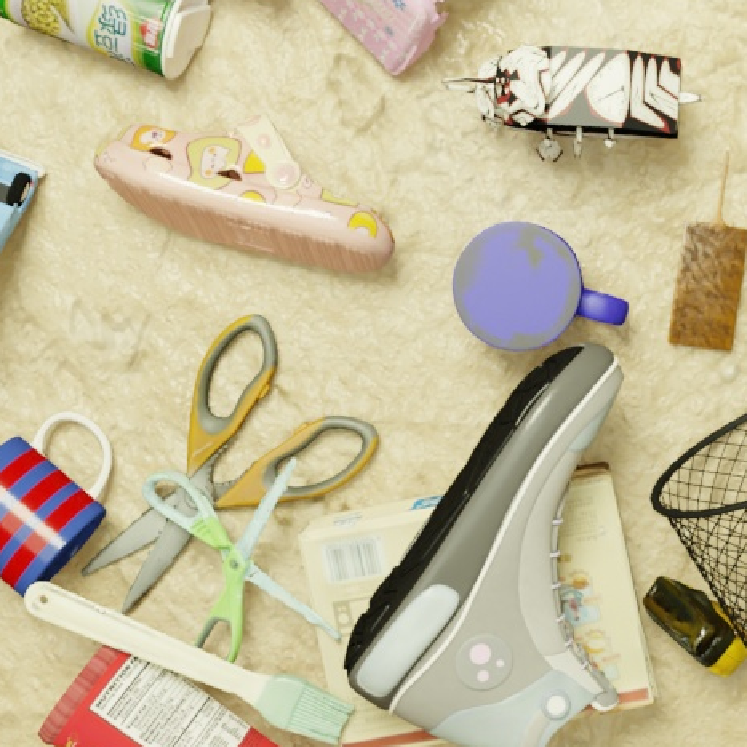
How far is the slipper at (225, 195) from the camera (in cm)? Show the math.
Edge pixels: (94, 159), (392, 231)
Physical size across the view ≈ 19.8 cm
Size in pixels = sqrt((392 - 94)^2 + (231 - 159)^2) = 307 px
Focal length ≈ 1470 px
Depth = focal length * physical size / size in pixels = 1470 * 19.8 / 307 = 94.8 cm
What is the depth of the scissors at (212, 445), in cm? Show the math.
Edge pixels: (81, 572), (276, 377)
Physical size across the view ≈ 18.4 cm
Size in pixels = sqrt((276 - 81)^2 + (572 - 377)^2) = 276 px
Depth = focal length * physical size / size in pixels = 1470 * 18.4 / 276 = 98.0 cm
